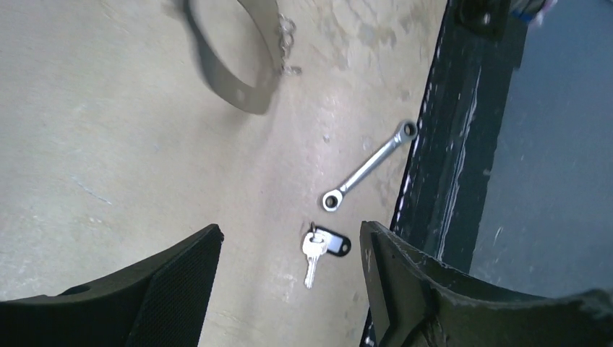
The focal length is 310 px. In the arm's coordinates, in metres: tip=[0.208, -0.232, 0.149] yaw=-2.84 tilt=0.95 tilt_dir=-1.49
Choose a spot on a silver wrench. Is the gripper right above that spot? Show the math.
Silver wrench: at (405, 134)
Spot straight below the gripper: (254, 214)
Gap right in the image ≈ 0.158 m
Gap up in the image ≈ 0.084 m
Image right, in the arm's axes = (cos(yaw), sin(yaw)) = (cos(-2.84), sin(-2.84)) = (-0.955, -0.297)
Image up, in the arm's axes = (-sin(yaw), cos(yaw)) = (0.297, -0.955)
Move = gap right * image right + gap up * image up = 0.158 * (-0.955, -0.297) + 0.084 * (0.297, -0.955) = (-0.126, -0.127) m
New position = tip + move = (0.208, -0.232) + (-0.126, -0.127) = (0.082, -0.359) m
Length of the move = sqrt((-0.126)^2 + (-0.127)^2) = 0.179 m
Lined up (within 0.02 m)? 0.179 >= 0.02, so no
